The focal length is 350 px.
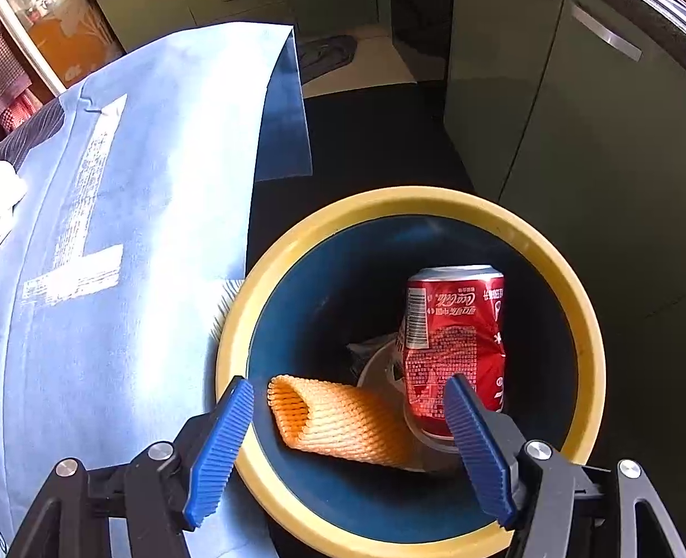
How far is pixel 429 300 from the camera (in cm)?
20.4

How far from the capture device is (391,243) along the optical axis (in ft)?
0.788

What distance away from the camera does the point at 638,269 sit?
0.327m

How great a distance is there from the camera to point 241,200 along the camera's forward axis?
251 millimetres

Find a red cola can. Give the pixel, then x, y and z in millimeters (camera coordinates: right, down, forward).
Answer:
(453, 343), at (67, 38, 200)

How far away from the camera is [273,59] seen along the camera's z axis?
12.43 inches

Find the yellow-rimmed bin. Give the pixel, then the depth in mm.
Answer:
(291,242), 215 mm

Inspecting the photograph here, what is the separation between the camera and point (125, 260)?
0.174 m

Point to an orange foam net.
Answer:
[341,427]

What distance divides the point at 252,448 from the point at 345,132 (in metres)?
1.138

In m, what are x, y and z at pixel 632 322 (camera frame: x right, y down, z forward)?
(0.400, 0.053, 0.349)

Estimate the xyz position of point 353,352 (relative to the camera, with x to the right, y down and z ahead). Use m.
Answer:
(0.011, 0.070, 0.328)

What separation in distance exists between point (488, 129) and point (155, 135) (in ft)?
2.408

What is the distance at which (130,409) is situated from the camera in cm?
13.9

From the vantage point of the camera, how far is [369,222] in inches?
8.94

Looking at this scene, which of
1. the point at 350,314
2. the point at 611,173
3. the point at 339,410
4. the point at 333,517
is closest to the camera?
the point at 333,517

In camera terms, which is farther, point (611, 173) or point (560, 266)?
point (611, 173)

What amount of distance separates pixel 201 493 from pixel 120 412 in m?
0.111

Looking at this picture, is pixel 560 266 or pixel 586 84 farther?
pixel 586 84

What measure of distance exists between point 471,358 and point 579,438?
8.6 cm
